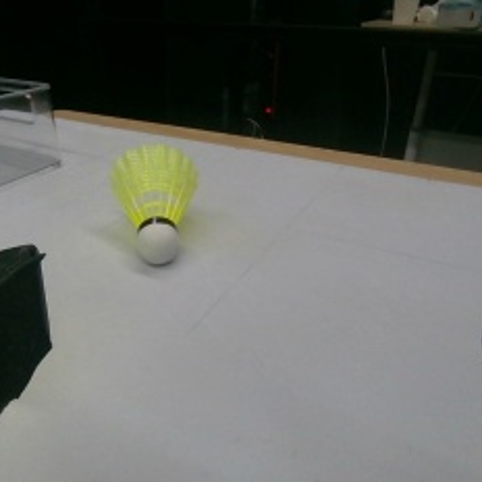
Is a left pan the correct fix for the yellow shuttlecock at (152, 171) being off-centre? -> yes
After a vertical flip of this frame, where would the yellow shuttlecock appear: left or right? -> left
